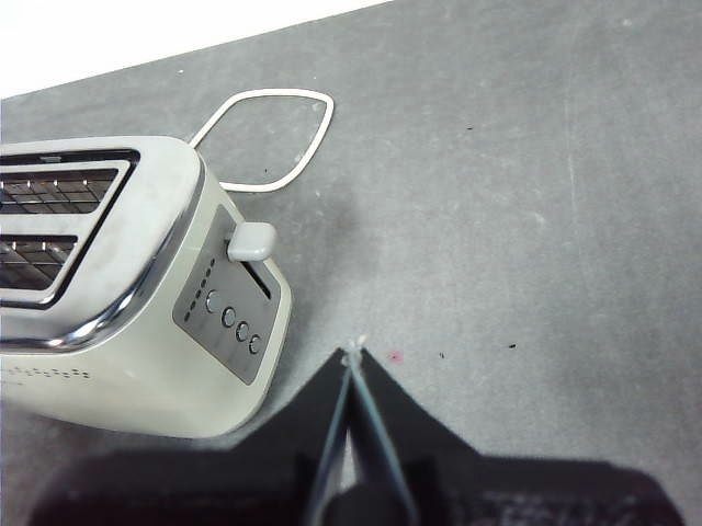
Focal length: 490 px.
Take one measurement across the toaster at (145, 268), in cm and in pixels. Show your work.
Actual size: about 20.2 cm
Opposite edges: (145, 137), (145, 432)
Apparent size = 432 - 137 = 295 px
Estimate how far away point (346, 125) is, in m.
0.559
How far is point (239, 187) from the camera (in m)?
0.531
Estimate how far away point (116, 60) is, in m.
0.744
